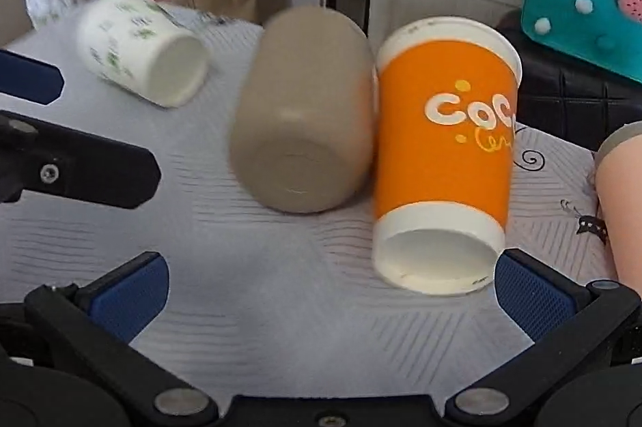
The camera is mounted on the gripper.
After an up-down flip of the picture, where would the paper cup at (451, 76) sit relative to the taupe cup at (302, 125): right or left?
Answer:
right
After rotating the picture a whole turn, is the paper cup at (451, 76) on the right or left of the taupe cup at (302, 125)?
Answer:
right
